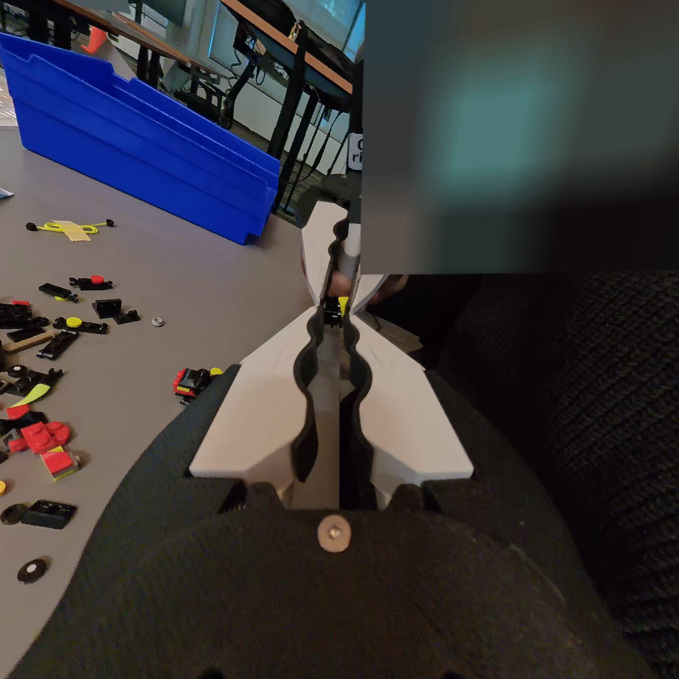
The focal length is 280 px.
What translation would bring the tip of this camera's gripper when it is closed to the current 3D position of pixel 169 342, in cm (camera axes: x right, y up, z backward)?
(-14.1, -1.7, -8.4)

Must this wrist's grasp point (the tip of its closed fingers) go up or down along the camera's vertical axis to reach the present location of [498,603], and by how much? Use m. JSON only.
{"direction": "down", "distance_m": 0.054}

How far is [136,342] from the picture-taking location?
0.221 metres

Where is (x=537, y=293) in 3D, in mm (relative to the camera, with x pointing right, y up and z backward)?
(130, 30, -187)

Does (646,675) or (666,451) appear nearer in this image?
(646,675)

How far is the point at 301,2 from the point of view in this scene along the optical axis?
432.1cm

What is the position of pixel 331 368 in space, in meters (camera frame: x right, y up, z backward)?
(-0.009, -0.032, -0.317)

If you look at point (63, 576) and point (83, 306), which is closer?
point (63, 576)

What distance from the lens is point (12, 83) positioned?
0.300m

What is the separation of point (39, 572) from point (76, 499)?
0.029m

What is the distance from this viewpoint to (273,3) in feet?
3.777

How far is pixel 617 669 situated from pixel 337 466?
0.653 ft

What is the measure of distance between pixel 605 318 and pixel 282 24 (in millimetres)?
1740

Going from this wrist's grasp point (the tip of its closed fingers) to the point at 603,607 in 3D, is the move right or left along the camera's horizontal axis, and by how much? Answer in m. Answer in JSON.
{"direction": "right", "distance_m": 0.042}

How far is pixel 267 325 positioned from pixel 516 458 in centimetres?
28.2

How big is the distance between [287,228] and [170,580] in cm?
61.3

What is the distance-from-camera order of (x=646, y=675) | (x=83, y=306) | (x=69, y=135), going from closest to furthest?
(x=646, y=675) → (x=83, y=306) → (x=69, y=135)

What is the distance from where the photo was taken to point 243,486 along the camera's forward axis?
0.062m

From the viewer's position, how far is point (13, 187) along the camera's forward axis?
0.927ft

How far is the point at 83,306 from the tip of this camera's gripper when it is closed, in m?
0.212

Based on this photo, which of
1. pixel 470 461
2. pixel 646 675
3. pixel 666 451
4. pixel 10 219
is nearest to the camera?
pixel 646 675

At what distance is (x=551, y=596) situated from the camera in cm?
4.3

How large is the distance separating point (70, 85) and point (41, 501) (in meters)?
0.410

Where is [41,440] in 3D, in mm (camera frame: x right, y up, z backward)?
(-151, -51, -144)

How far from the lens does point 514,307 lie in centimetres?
20.5

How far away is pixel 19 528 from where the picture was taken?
12.4 centimetres

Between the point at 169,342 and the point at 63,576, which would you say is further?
the point at 169,342
